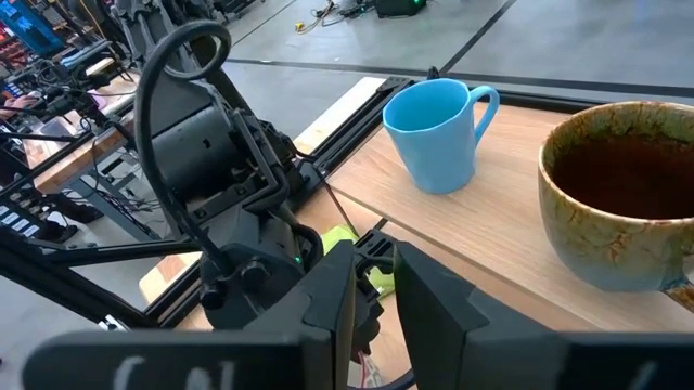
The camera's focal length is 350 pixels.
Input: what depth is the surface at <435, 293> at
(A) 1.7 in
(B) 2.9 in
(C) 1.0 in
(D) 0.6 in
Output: B
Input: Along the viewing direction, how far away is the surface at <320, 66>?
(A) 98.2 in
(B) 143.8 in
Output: B
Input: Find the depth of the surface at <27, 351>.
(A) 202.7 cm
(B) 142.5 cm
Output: A
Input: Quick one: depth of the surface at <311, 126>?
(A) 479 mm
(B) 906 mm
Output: B
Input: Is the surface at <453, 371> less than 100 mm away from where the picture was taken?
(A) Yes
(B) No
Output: A
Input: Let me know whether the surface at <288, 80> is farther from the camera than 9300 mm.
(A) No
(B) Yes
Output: A
